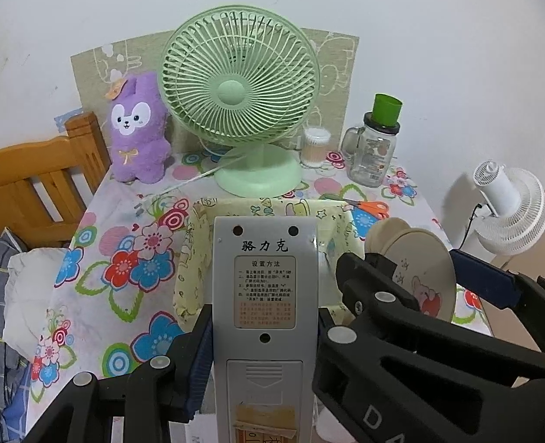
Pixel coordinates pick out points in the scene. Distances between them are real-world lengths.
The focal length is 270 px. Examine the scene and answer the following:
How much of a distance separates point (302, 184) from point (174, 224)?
0.826 ft

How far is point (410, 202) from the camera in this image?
508mm

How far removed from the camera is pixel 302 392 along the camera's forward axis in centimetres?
9.3

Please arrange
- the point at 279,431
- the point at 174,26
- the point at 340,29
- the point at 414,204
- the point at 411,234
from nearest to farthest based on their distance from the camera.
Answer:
the point at 279,431 → the point at 411,234 → the point at 174,26 → the point at 340,29 → the point at 414,204

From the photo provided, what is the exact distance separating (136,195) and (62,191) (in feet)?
1.056

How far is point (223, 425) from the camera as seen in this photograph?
8.7 centimetres

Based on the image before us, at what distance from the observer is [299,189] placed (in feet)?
1.657

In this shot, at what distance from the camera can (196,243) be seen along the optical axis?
0.300m

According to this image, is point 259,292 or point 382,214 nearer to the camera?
point 259,292

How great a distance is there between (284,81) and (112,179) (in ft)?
1.432

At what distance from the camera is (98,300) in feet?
1.040

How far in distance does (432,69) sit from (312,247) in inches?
25.12

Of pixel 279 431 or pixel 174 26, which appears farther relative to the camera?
pixel 174 26

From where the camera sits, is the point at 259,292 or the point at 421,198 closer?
the point at 259,292

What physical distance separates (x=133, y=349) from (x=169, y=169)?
384mm

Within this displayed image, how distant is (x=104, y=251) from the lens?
0.379 meters

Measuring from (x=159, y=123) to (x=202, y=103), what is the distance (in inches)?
7.48

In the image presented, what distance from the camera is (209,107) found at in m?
0.321

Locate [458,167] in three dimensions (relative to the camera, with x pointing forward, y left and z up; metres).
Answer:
(0.689, -0.591, 0.183)

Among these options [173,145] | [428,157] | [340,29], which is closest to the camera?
[340,29]

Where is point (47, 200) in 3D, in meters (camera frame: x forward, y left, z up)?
(0.592, 0.673, 0.082)

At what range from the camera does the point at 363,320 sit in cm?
7.7

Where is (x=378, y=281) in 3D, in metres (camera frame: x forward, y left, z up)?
(0.093, -0.040, -0.022)
